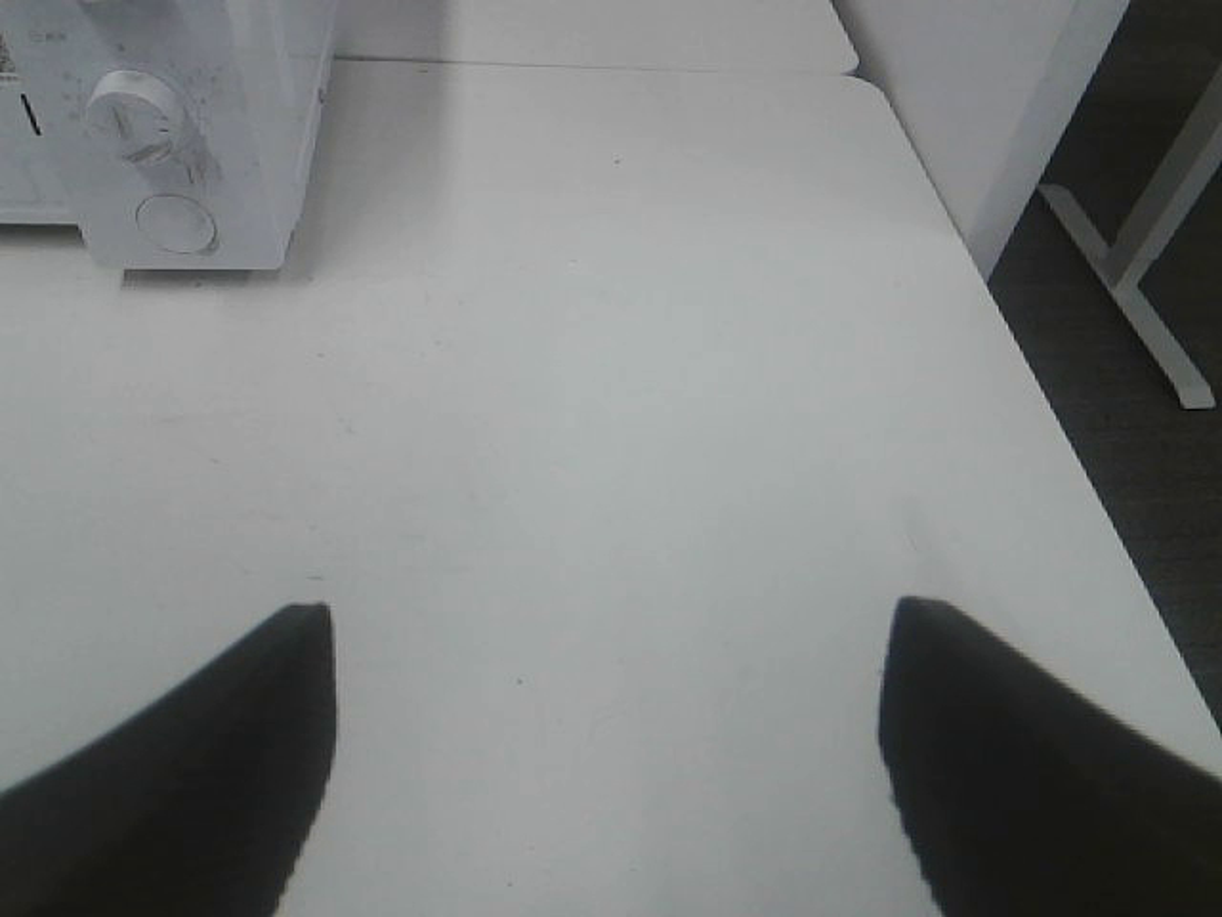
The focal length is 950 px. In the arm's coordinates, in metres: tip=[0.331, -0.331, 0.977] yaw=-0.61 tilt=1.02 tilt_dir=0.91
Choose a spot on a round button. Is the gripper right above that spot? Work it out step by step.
Round button: pixel (172, 220)
Spot straight below the gripper: below the picture
Error right in the picture ~ -0.192 m
Error up in the picture ~ 0.322 m
Picture right, in the arm's axes = (cos(yaw), sin(yaw)) = (cos(-0.61), sin(-0.61)) = (0.820, -0.573)
Picture up, in the arm's axes = (-sin(yaw), cos(yaw)) = (0.573, 0.820)
Move = error right * picture right + error up * picture up = -0.192 * (0.820, -0.573) + 0.322 * (0.573, 0.820) = (0.027, 0.374) m
New position = tip + move = (0.331, -0.331) + (0.027, 0.374) = (0.358, 0.043) m
Length of the move = sqrt(0.027**2 + 0.374**2) = 0.375 m
Lined up (within 0.02 m)? 0.375 >= 0.02, so no
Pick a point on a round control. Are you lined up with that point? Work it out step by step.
Round control: pixel (134, 113)
Spot straight below the gripper: below the picture
Error right in the picture ~ -0.188 m
Error up in the picture ~ 0.310 m
Picture right, in the arm's axes = (cos(yaw), sin(yaw)) = (cos(-0.61), sin(-0.61)) = (0.820, -0.573)
Picture up, in the arm's axes = (-sin(yaw), cos(yaw)) = (0.573, 0.820)
Move = error right * picture right + error up * picture up = -0.188 * (0.820, -0.573) + 0.310 * (0.573, 0.820) = (0.023, 0.362) m
New position = tip + move = (0.331, -0.331) + (0.023, 0.362) = (0.354, 0.031) m
Length of the move = sqrt(0.023**2 + 0.362**2) = 0.363 m
Lined up (within 0.02 m)? 0.363 >= 0.02, so no
